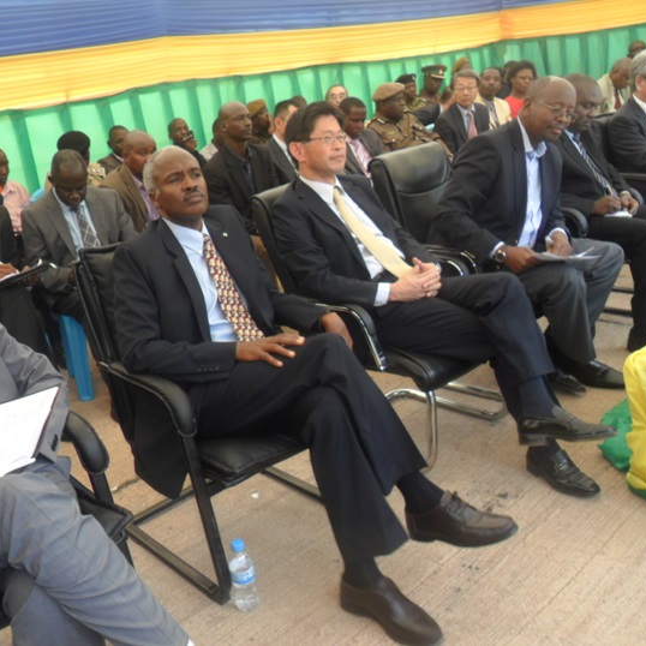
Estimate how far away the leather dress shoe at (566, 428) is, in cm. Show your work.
Edge pixels: (519, 436), (612, 428)
Physical span across the line of sight ≈ 28.5 cm
Span in the image = √((612 − 519)² + (436 − 428)²) = 93 px
Focal length ≈ 670 px
Depth = focal length × physical span / span in the image = 670 × 28.5 / 93 = 205.3 cm
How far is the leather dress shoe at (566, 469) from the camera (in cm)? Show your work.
Edge pixels: (527, 448), (597, 494)
Physical span across the line of sight ≈ 28.8 cm
Span in the image = √((597 − 527)² + (494 − 448)²) = 84 px
Depth = focal length × physical span / span in the image = 670 × 28.8 / 84 = 229.7 cm
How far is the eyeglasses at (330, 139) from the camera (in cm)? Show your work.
Edge pixels: (308, 140), (347, 137)
Physical span across the line of sight ≈ 13.7 cm
Span in the image = √((347 − 308)² + (140 − 137)²) = 39 px
Depth = focal length × physical span / span in the image = 670 × 13.7 / 39 = 235.4 cm
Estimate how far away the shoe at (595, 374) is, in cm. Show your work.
Edge pixels: (568, 370), (623, 377)
Physical span across the line of sight ≈ 24.4 cm
Span in the image = √((623 − 568)² + (377 − 370)²) = 55 px
Depth = focal length × physical span / span in the image = 670 × 24.4 / 55 = 297.2 cm
